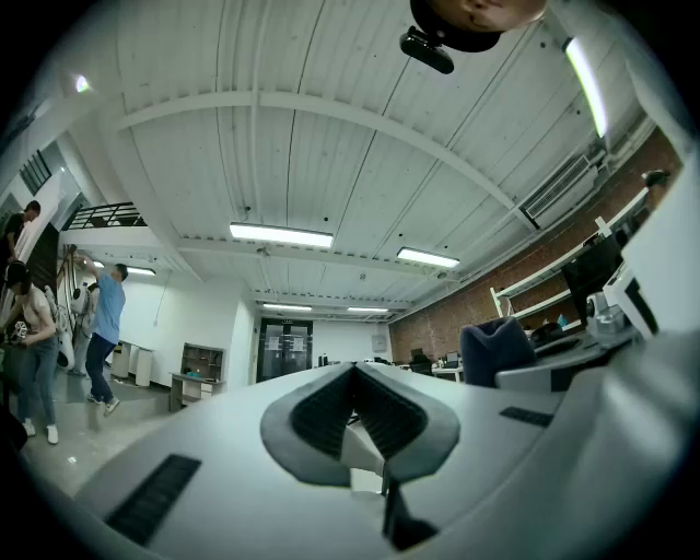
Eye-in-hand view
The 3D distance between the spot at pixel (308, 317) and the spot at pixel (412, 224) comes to 4.3 metres.
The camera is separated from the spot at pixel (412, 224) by 2.2 metres.
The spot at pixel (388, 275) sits 3.6 metres from the camera.
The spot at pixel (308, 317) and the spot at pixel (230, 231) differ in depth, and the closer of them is the spot at pixel (230, 231).
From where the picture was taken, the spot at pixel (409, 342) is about 5.0 metres away.
